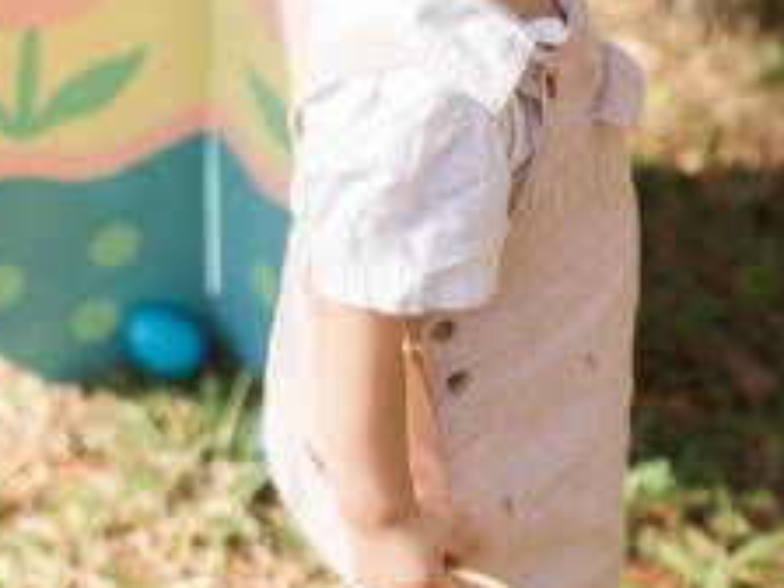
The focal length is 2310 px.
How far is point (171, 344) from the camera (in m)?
2.705
